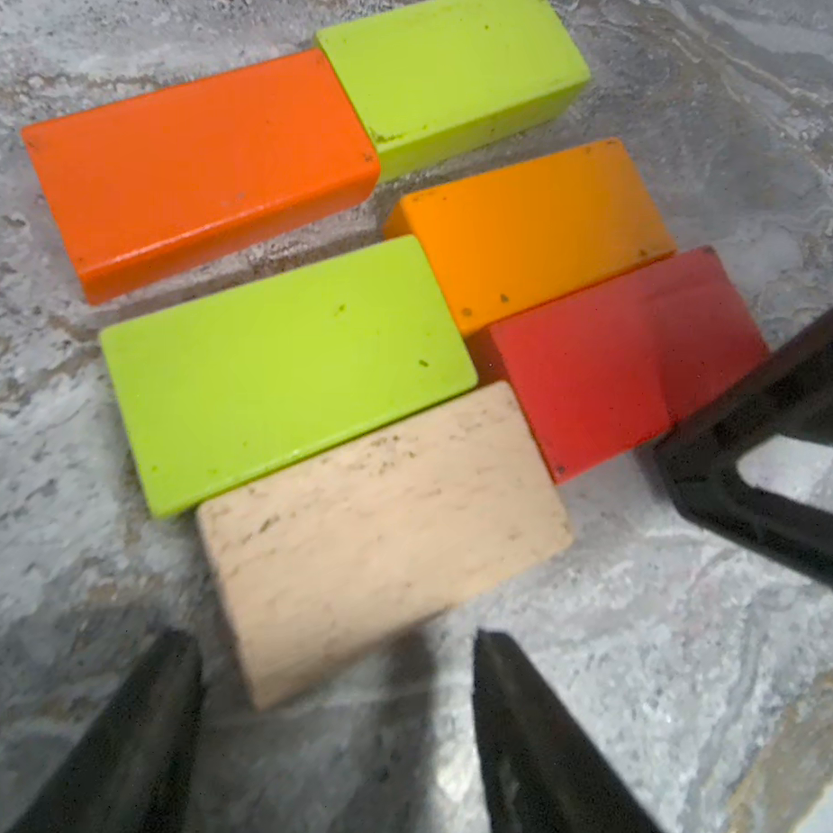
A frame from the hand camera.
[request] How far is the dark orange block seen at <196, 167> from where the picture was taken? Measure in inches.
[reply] 4.0 inches.
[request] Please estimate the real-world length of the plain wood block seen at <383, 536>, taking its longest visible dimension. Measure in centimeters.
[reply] 5.4 centimeters.
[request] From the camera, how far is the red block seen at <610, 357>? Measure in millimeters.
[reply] 107 millimeters.
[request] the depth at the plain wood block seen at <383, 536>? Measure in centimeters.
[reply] 9.0 centimeters.
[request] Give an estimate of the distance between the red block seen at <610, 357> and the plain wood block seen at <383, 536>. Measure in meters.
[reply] 0.051 meters.
